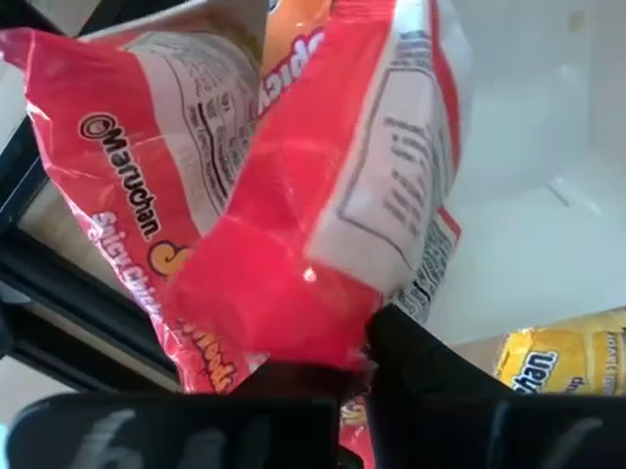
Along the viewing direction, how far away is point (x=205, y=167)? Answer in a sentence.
I'd estimate 130 millimeters.
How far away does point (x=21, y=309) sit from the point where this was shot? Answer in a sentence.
I'd say 253 millimeters.
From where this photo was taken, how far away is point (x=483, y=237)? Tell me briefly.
Maybe 229 millimeters.
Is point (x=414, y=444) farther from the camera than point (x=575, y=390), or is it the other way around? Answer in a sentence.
It would be point (x=575, y=390).
